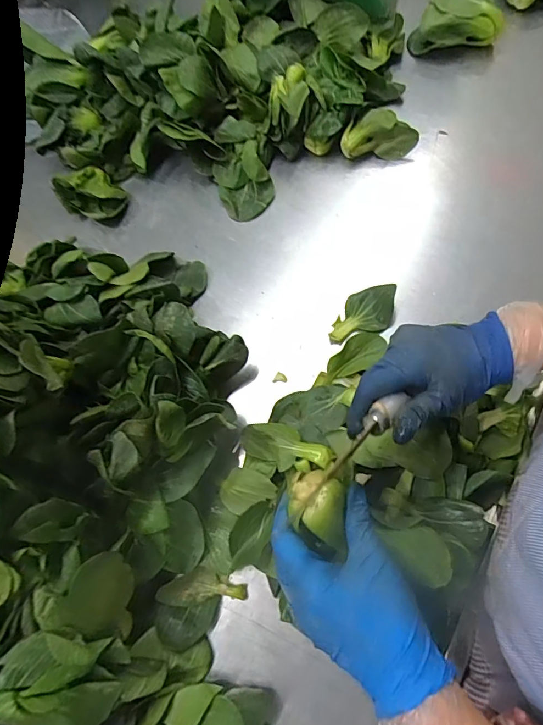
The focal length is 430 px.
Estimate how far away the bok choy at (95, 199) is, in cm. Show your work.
Endpoints: (52, 181), (128, 206)
True size ≈ 10.3 cm
Size in pixels = sqrt((128 - 52)^2 + (206 - 181)^2) = 80 px
Depth = focal length * true size / size in pixels = 430 * 10.3 / 80 = 55.4 cm
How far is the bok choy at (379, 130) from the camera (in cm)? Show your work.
Endpoints: (341, 135), (419, 135)
True size ≈ 10.2 cm
Size in pixels = 419 - 341 = 78 px
Depth = focal length * true size / size in pixels = 430 * 10.2 / 78 = 56.2 cm
